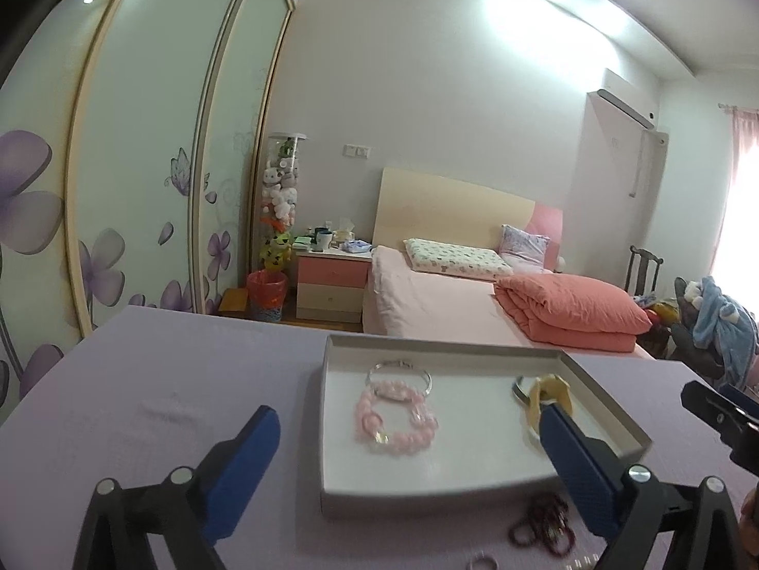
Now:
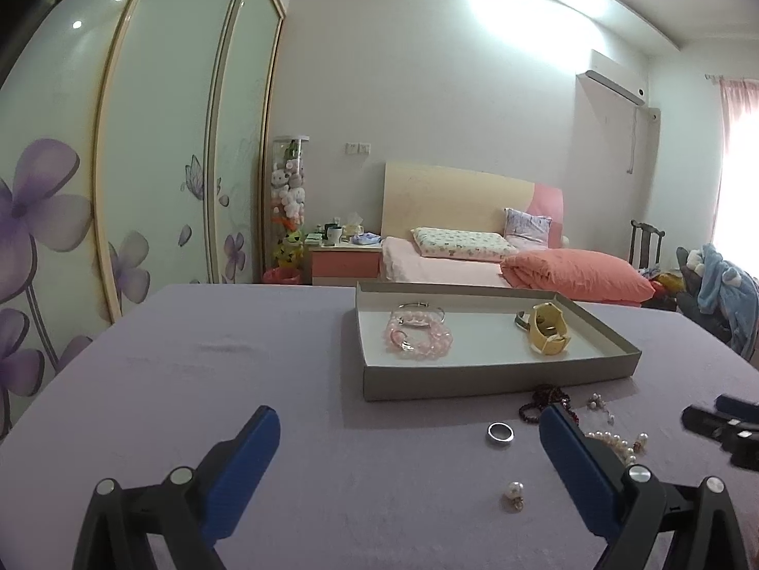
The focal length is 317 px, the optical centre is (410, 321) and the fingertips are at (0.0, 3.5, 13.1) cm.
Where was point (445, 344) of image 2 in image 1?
[427, 434]
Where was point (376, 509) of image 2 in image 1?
out of view
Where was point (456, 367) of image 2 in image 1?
[435, 494]
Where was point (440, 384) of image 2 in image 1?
[416, 509]
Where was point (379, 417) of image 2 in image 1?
[341, 542]
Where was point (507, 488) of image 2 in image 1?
out of view
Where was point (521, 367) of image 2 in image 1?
[514, 488]
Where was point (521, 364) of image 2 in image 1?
[514, 484]
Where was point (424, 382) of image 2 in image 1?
[397, 508]
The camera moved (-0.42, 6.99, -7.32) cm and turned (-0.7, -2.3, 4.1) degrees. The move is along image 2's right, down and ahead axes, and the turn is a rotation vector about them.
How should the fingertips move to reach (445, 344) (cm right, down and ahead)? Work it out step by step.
Same point in image 1: (427, 434)
Lens distortion: small
Without the rotation = (427, 434) rotated by (0.7, 2.3, -4.1) degrees = (448, 428)
Parallax in y = 428 - 344 = 84 px
Pixels from centre = 428 - 321 = 107 px
Depth = (focal length * move down - pixels from centre * move ahead) / parallax = (317 * 6.99 - 107 * (-7.32)) / 84 = (2215.83 - (-783.24)) / 84 = 2999.07 / 84 = 35.7 cm
Right of the camera = (x - centre x) * depth / focal length = (445 - 410) * 35.7 / 317 = 3.9 cm
Down from the camera = (y - centre y) * depth / focal length = (344 - 321) * 35.7 / 317 = 2.6 cm
From the fingertips = (right, down, depth) - fingertips = (3.9, 2.6, 35.7) - (0.0, 3.5, 13.1) = (3.9, -0.9, 22.6) cm
If I closed now, would that point be between the fingertips? no
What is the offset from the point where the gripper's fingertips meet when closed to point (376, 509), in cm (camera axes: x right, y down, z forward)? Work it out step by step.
Same point in image 1: out of view, so can't triangulate
Depth ≈ 16.6 cm
Right of the camera ≈ -2.1 cm
Down from the camera ≈ 11.3 cm
From the fingertips = (right, down, depth) - fingertips = (-2.1, 11.3, 16.6) - (0.0, 3.5, 13.1) = (-2.1, 7.8, 3.5) cm
If I closed now, would that point be between the fingertips? no
